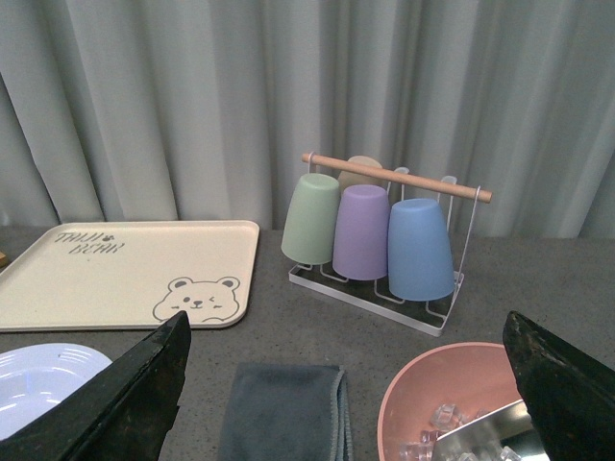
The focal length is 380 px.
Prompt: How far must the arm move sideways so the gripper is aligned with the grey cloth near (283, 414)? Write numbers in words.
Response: Left: three centimetres.

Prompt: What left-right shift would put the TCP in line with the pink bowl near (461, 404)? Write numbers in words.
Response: Right: thirteen centimetres.

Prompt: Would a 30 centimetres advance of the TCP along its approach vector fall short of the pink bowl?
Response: No.

